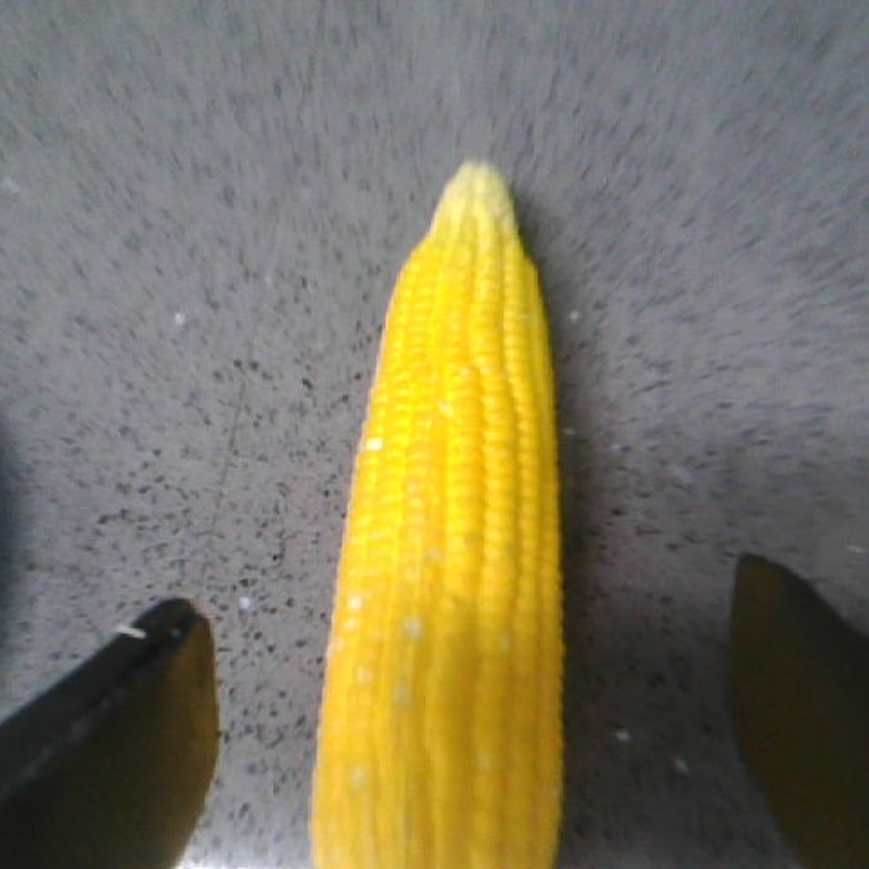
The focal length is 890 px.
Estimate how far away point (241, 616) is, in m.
0.232
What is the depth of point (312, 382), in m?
0.254
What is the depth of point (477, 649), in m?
0.178
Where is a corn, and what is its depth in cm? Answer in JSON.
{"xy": [439, 741], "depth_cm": 17.1}
